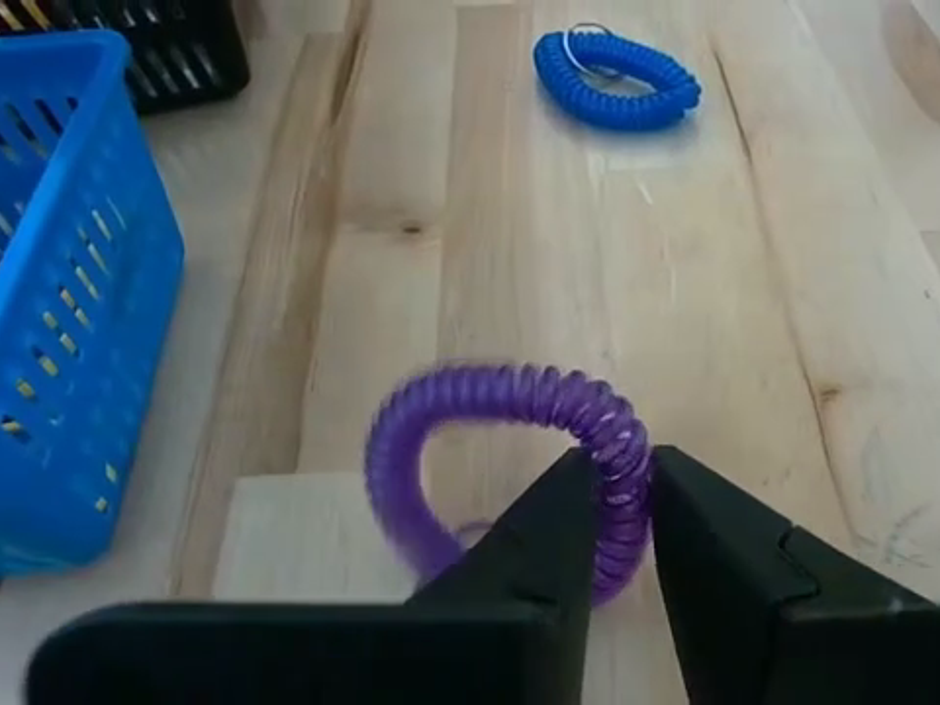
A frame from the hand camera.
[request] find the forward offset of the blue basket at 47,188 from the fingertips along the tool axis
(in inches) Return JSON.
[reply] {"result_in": 0.6}
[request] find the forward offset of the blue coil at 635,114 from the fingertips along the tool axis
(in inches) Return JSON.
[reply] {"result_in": 4.7}
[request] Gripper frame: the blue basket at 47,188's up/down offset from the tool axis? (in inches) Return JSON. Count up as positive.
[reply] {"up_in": 1.8}
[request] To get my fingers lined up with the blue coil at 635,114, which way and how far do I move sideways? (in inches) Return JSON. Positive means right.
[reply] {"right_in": 0.5}
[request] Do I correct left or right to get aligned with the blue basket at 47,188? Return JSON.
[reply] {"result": "left"}
